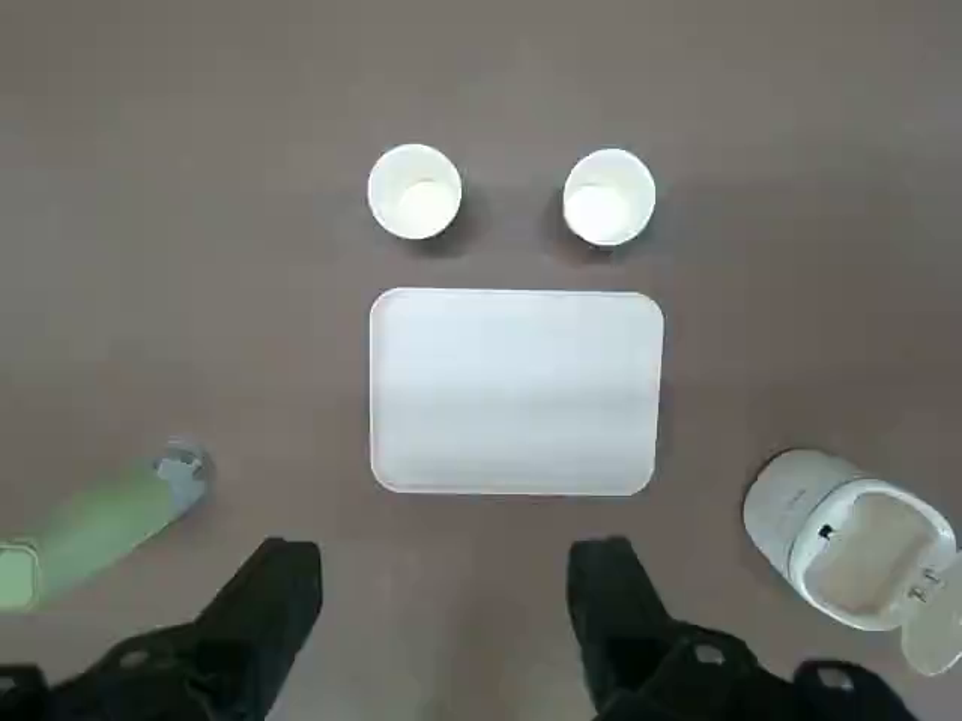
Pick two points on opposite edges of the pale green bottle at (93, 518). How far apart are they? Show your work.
Physical size ≈ 6.5 cm
Opposite edges: (80, 495), (118, 560)
Apparent size = √((118 − 80)² + (560 − 495)²) = 75 px
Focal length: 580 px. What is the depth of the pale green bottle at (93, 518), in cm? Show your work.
Distance = focal length × physical size ÷ apparent size = 580 × 6.5 ÷ 75 = 50.3 cm
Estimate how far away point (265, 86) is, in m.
0.580
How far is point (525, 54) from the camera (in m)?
0.576
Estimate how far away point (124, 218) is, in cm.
59.8
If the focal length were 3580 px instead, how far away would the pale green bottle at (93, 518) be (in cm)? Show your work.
Distance = focal length × physical size ÷ apparent size = 3580 × 6.5 ÷ 75 = 310.3 cm
